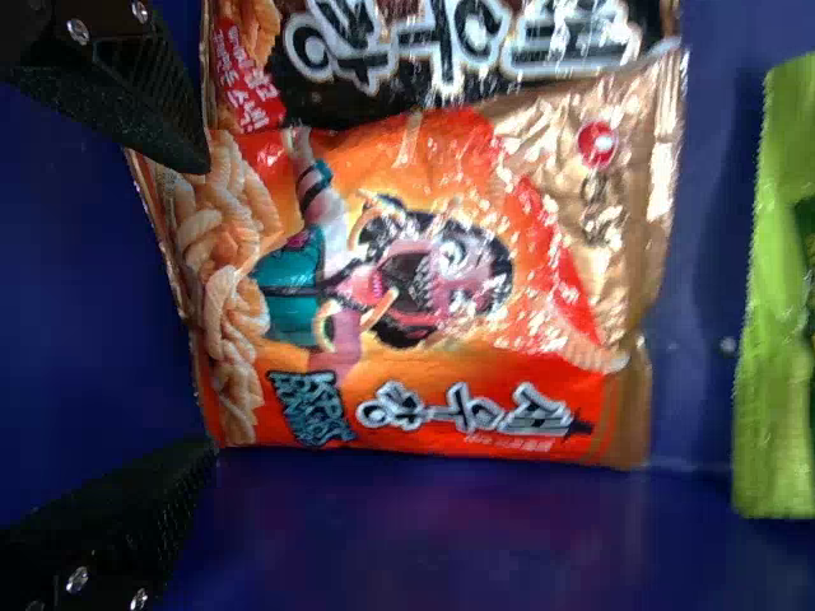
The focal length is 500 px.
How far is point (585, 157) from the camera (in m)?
0.174
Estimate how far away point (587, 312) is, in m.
0.189
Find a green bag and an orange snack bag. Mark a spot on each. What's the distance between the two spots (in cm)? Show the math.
Green bag: pixel (777, 306), depth ≈ 17.8 cm
Orange snack bag: pixel (420, 294), depth ≈ 19.4 cm
Gap across the image ≈ 12.8 cm
Depth gap = 19.4 − 17.8 = 1.6 cm
Distance = √(gap across the image² + depth gap²) = √(12.8² + 1.6²) = 12.9 cm
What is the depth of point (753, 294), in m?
0.183
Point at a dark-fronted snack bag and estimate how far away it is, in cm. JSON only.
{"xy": [459, 38], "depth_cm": 18.6}
